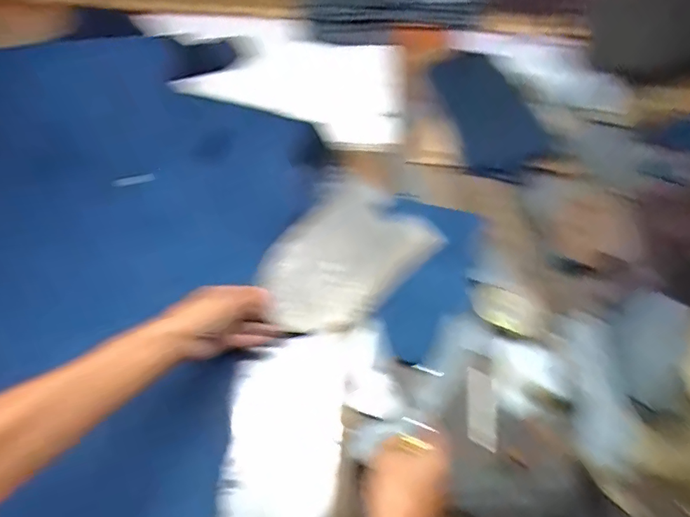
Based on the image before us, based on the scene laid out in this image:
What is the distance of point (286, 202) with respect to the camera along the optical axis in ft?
2.333

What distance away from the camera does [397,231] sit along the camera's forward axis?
0.667 m

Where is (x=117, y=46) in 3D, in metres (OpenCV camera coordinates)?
(-0.333, -0.311, 0.674)

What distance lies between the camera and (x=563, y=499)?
1.725ft

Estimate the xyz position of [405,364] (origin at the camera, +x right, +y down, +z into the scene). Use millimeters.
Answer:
(78, 137, 595)

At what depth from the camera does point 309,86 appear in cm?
90.8

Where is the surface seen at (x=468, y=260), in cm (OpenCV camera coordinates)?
(17.8, 0.3, 66.3)

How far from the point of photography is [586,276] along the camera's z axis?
67.5 cm

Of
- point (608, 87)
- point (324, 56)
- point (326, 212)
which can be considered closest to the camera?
point (326, 212)

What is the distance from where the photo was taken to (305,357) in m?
0.579

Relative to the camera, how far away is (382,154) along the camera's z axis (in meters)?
0.778

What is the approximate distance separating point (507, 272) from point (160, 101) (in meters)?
0.618

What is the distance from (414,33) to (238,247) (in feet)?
1.729

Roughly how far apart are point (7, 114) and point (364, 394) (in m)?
0.750

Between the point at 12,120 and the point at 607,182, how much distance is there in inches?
40.90

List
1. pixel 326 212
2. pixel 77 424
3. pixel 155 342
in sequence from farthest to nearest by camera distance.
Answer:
pixel 326 212, pixel 155 342, pixel 77 424

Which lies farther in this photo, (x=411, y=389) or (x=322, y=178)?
(x=322, y=178)

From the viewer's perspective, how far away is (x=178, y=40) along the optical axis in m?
0.702

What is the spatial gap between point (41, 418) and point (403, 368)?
391 millimetres

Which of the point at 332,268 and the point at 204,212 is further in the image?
the point at 204,212

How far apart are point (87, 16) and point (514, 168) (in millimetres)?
837

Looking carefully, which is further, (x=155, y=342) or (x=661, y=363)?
(x=661, y=363)

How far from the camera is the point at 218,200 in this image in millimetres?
703
